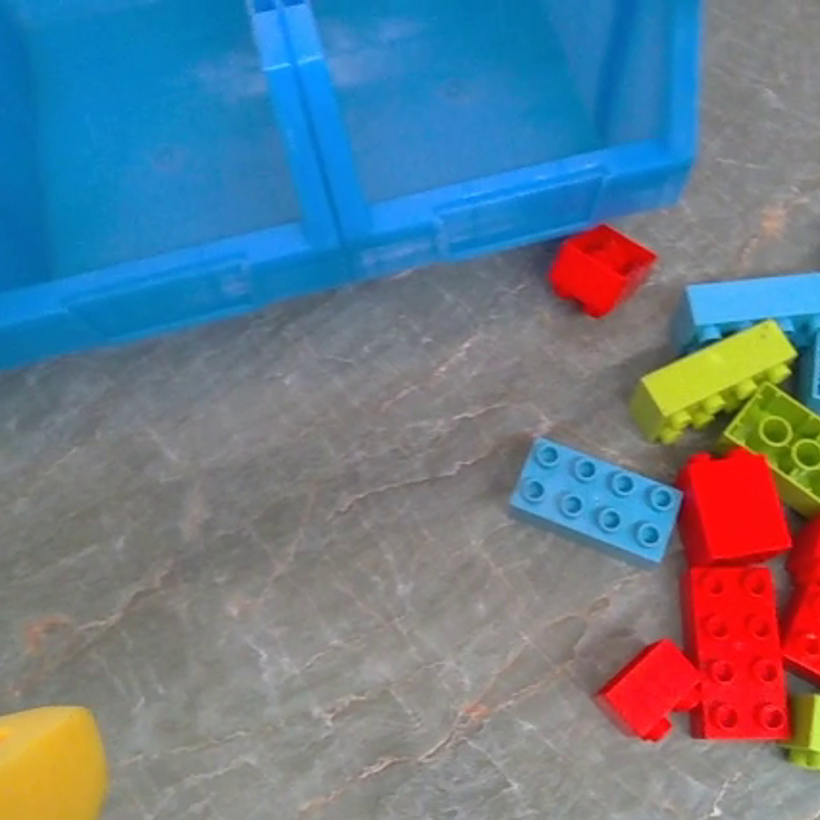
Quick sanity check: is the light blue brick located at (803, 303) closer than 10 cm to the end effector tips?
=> no
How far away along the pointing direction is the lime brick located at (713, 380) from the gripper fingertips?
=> 22 cm
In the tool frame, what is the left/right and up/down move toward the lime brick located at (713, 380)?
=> right 10 cm and down 3 cm
